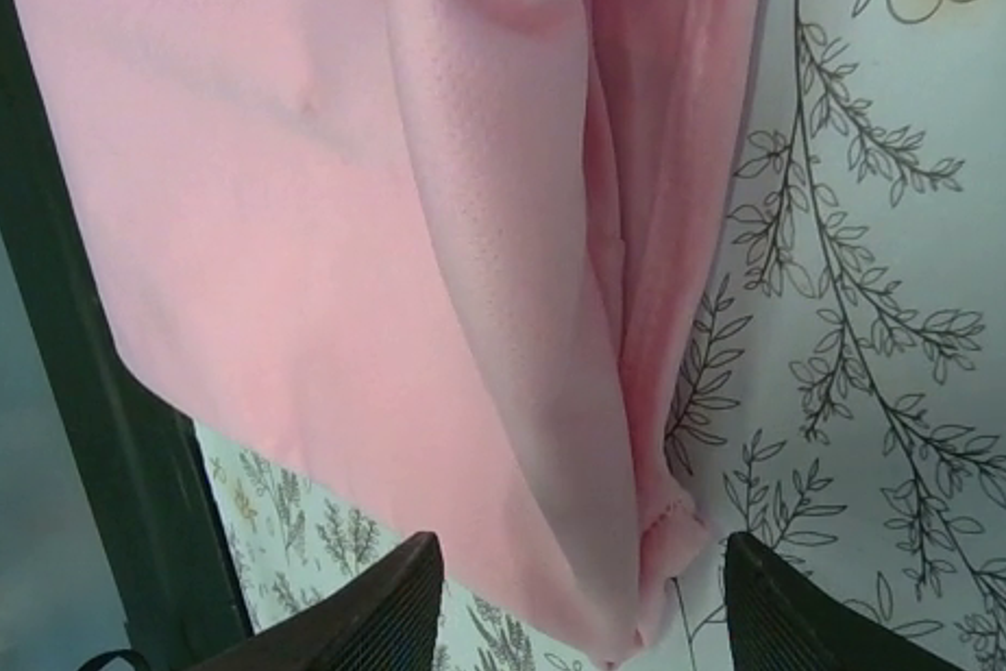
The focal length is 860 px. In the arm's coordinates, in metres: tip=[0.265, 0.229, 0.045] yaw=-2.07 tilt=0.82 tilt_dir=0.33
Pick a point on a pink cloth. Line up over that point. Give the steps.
Pink cloth: at (342, 279)
Going straight down, the gripper lands at: (594, 543)
Offset right in the picture ~ -0.066 m
Offset up in the picture ~ 0.039 m
Picture right, in the arm's axes = (cos(yaw), sin(yaw)) = (cos(-2.07), sin(-2.07)) = (-0.479, -0.878)
Picture up, in the arm's axes = (-sin(yaw), cos(yaw)) = (0.878, -0.479)
Move = offset right * picture right + offset up * picture up = -0.066 * (-0.479, -0.878) + 0.039 * (0.878, -0.479) = (0.066, 0.039) m
Target = tip + move = (0.265, 0.229) + (0.066, 0.039) = (0.331, 0.268) m
Distance to move = sqrt(0.066**2 + 0.039**2) = 0.077 m
Already lined up (within 0.02 m)? 0.077 >= 0.02, so no
